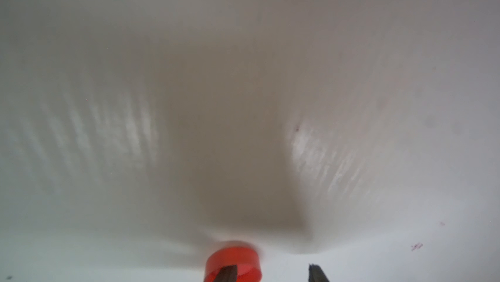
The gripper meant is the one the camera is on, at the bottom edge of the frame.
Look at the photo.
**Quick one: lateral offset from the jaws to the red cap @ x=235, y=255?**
1.5 centimeters to the left.

